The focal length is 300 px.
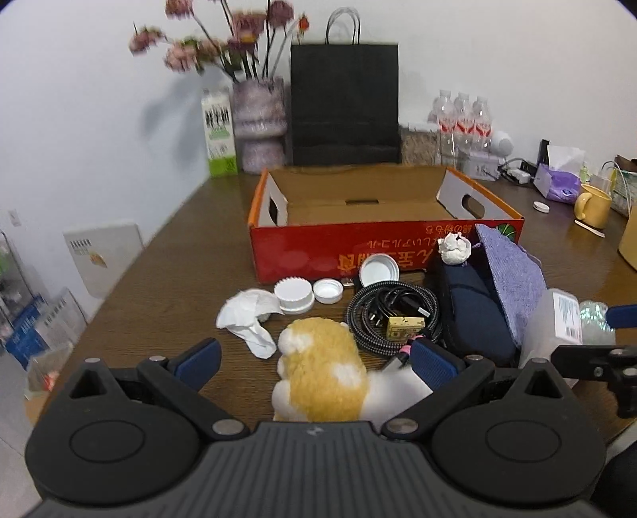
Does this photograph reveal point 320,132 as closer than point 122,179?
Yes

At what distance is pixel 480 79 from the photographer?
0.65 metres

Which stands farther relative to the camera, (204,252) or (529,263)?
(204,252)

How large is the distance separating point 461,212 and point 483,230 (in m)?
0.18

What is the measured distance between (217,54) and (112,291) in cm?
58.2

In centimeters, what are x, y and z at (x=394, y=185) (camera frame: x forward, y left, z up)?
(50.8, -14.1, 14.5)

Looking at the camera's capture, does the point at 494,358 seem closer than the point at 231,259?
Yes

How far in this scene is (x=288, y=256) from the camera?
304mm

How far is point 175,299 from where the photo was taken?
0.31 meters

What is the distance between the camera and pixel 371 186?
506mm

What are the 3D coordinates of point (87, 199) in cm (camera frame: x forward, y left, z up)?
(84.7, 85.3, 25.0)

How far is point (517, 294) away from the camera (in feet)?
0.80

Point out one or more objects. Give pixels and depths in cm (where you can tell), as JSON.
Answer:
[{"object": "navy pouch", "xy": [474, 315], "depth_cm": 22.2}, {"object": "purple cloth bag", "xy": [510, 279], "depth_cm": 25.3}, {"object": "yellow-and-white plush toy", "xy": [323, 375], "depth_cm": 16.2}, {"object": "coiled black cable", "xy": [394, 311]}, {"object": "open red cardboard box", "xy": [382, 235], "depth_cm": 29.8}]

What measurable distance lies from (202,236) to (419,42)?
0.75 metres

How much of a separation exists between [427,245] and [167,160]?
32.22 inches

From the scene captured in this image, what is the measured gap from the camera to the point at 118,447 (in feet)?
0.14

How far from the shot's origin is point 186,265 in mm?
373

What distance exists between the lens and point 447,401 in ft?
0.23
